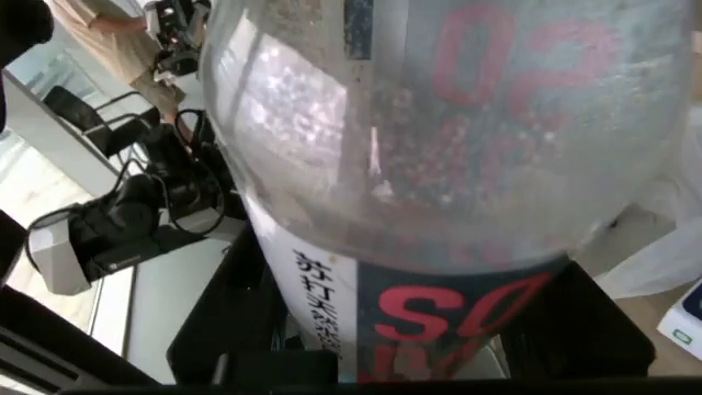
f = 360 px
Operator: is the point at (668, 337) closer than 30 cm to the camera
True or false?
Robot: False.
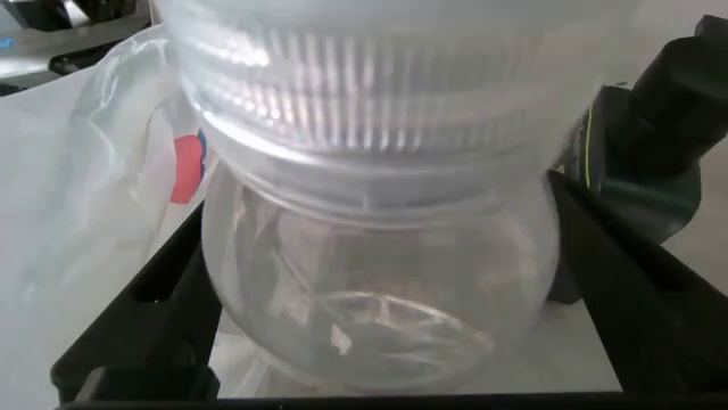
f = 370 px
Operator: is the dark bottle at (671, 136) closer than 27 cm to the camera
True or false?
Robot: True.
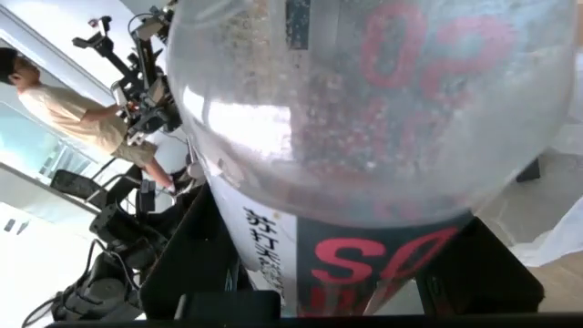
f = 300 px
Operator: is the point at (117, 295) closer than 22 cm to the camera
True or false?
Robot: False.
